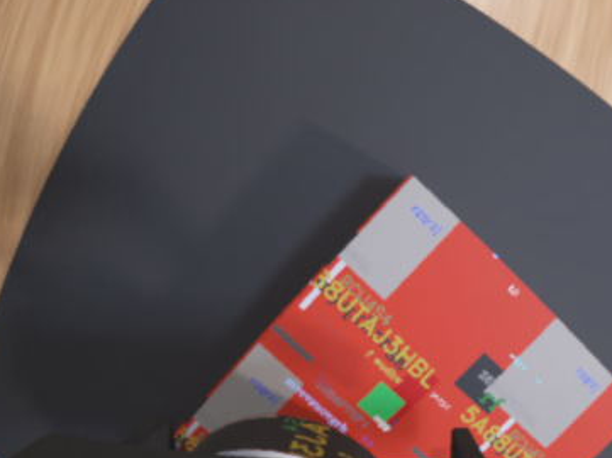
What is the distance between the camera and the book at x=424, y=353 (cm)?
Approximately 15.7cm.
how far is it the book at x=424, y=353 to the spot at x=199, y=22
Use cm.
It's about 15.1cm.
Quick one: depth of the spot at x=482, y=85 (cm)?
Maybe 17.5cm.
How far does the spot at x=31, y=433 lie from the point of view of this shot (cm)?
The spot at x=31, y=433 sits about 21.5cm away.
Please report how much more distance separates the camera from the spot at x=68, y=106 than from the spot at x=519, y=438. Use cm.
It's 5.4cm farther away.
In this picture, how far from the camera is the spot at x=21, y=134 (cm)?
About 21.1cm.
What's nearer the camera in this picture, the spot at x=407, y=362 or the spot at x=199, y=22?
The spot at x=407, y=362 is nearer the lens.
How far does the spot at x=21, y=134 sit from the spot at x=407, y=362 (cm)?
Around 19.4cm.
